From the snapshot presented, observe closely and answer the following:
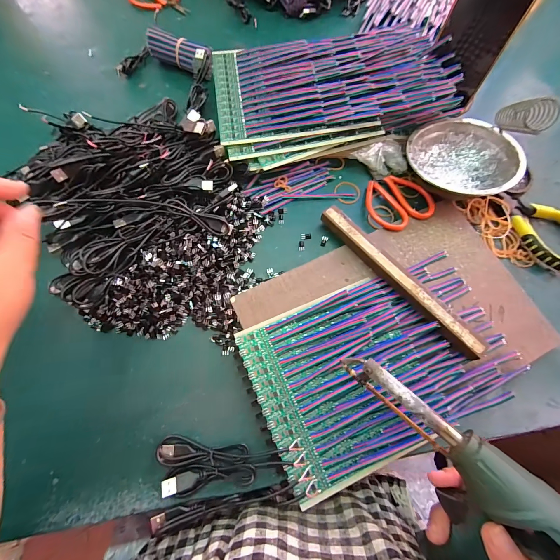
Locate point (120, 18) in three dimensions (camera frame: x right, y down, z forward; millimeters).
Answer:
(-270, -442, 474)

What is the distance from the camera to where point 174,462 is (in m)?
0.252

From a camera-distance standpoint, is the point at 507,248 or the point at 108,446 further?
the point at 507,248

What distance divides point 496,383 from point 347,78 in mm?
382

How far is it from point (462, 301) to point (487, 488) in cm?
18.2

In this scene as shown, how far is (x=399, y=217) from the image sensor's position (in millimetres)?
349

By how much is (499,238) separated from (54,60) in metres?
0.689

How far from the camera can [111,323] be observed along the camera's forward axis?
30.1 centimetres

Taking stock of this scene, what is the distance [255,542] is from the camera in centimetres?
22.4

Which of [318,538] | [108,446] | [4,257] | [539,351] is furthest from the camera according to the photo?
[539,351]

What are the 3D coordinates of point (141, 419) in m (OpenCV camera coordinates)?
(-0.136, 0.136, 0.274)

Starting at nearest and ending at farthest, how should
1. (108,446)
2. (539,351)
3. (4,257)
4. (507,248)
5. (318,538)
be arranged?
(4,257)
(318,538)
(108,446)
(539,351)
(507,248)

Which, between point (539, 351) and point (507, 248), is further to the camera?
point (507, 248)

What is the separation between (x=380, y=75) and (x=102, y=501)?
541 mm

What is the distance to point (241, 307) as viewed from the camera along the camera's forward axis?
304 mm

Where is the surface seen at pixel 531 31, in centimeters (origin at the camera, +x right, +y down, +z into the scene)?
(53.4, -52.8, 59.4)

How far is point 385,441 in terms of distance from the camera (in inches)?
10.32

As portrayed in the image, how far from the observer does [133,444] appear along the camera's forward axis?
26.7 centimetres

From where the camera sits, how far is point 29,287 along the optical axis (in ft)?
0.669

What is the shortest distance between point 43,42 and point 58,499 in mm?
634

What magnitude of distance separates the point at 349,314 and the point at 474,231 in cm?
19.2

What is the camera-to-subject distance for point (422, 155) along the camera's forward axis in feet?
1.238
